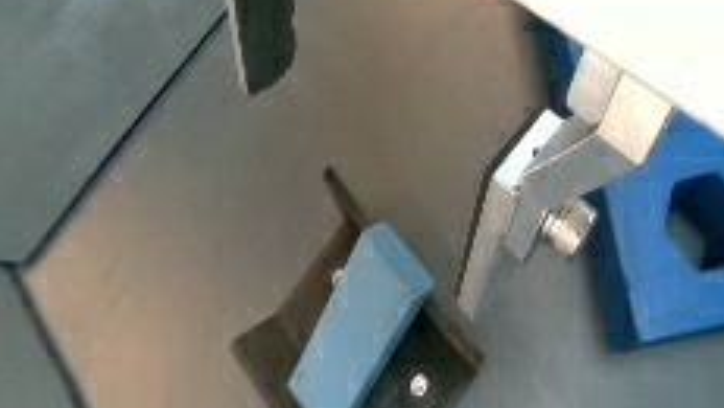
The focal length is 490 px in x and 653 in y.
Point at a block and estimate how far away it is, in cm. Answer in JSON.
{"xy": [383, 287], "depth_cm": 26.0}
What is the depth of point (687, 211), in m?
0.303
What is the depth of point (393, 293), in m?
0.257
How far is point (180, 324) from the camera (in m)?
0.370
